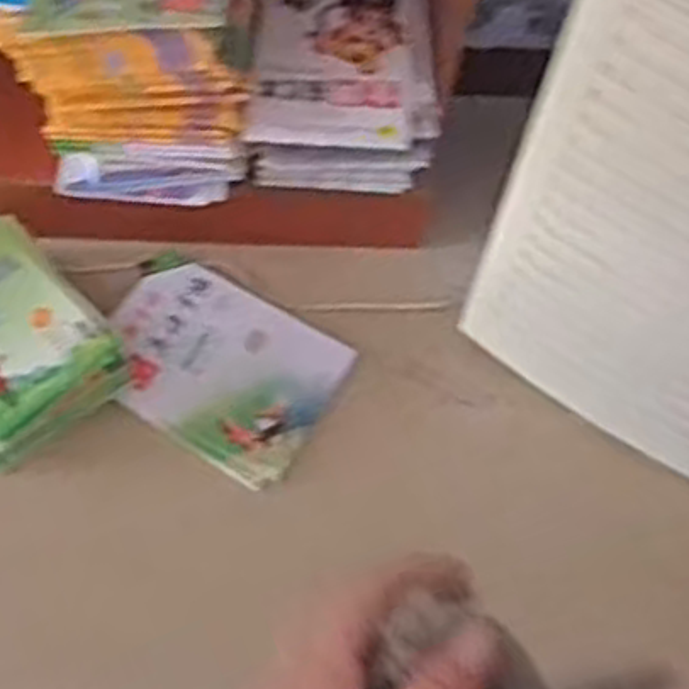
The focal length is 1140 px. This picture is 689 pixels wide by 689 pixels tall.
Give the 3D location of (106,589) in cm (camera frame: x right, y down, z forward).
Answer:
(-31.4, 32.3, 146.6)

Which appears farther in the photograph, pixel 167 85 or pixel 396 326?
pixel 396 326

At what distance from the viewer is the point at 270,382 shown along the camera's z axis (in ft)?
5.026

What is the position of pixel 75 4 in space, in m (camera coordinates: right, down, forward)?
(-0.285, -0.359, 1.190)

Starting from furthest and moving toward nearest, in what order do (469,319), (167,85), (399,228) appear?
(399,228) → (469,319) → (167,85)

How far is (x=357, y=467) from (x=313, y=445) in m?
0.071

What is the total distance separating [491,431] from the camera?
161.3 cm

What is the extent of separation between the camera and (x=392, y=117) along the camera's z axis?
1378 millimetres

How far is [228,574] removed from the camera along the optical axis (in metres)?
1.477

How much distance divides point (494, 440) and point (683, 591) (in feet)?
1.017

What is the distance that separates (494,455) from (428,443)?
9.4cm

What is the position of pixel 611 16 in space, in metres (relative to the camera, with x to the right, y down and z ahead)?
(0.223, -0.278, 1.005)

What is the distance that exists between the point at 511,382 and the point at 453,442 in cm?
11.4

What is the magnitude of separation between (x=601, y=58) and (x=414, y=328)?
0.608 m

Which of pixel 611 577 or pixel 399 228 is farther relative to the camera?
pixel 399 228

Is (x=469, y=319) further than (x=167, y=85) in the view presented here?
Yes

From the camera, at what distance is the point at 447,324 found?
5.288 feet

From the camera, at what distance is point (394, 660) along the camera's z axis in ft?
1.044

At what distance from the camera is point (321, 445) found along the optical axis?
153.9 centimetres

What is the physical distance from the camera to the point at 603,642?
1.574 metres

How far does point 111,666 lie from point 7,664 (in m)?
0.133

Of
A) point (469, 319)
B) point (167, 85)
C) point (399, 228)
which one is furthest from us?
point (399, 228)

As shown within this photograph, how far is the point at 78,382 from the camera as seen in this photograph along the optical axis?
141.9 centimetres
